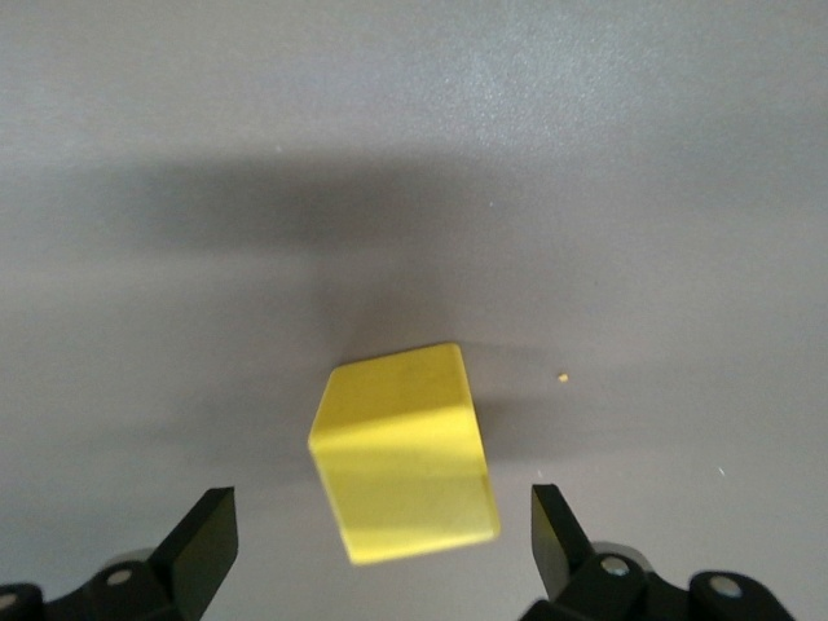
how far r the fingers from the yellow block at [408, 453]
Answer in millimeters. The gap is 25 mm.
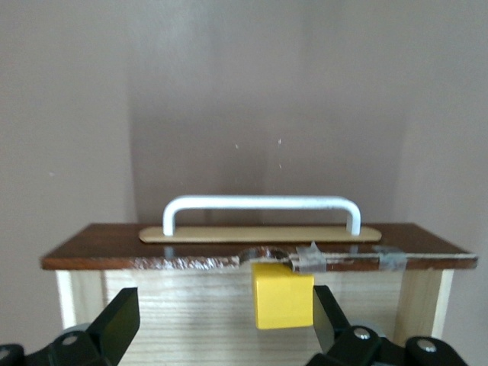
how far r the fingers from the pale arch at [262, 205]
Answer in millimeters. The gap is 93 mm.
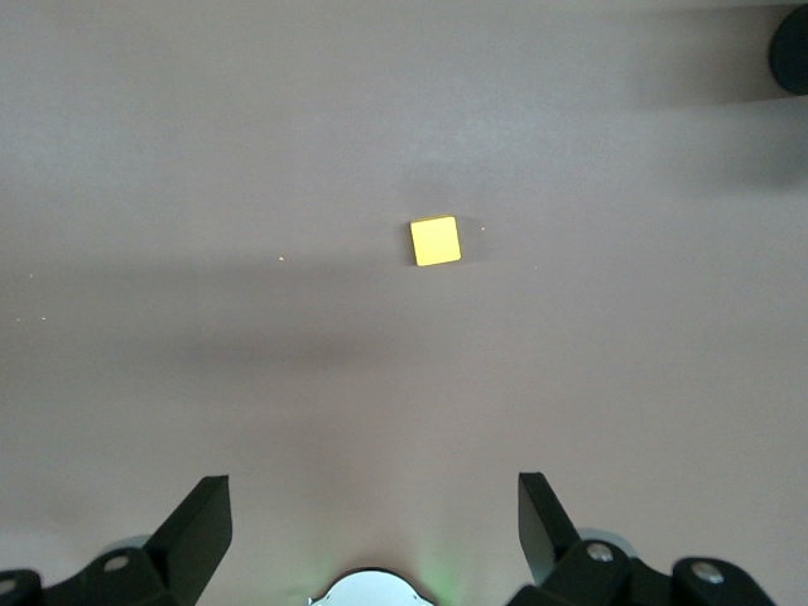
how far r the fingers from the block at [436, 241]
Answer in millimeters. The gap is 411 mm.
